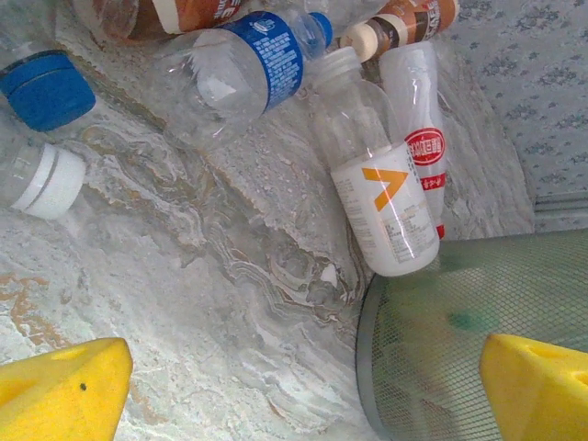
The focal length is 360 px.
### If the photo is flipped horizontally, on which side of the blue-capped bottle near (221, 75) would the brown-labelled bottle near (405, 22) appear: left or right?
left

### If a cloth is pulled across the picture starting from the left edge, which gets covered first: the blue label near (264, 31) or the brown-labelled bottle near (405, 22)?
the blue label

### Could a small rightward step, from the camera's view, help line the gripper up with the blue-capped bottle near (221, 75)?
no

### If one person said the orange label near (395, 179) is left of the blue label near (264, 31) and another said the blue label near (264, 31) is left of the orange label near (395, 179), which claim would be right, the first claim or the second claim?
the second claim

### If the next step is grabbing the orange label near (395, 179), which way, left or right in the camera image, should the gripper head?
right

### In a Cartesian frame with y pointing up over the image, would subtracting the y of the brown-labelled bottle near (405, 22) from the y of the orange label near (395, 179) give a positive or negative number?
negative

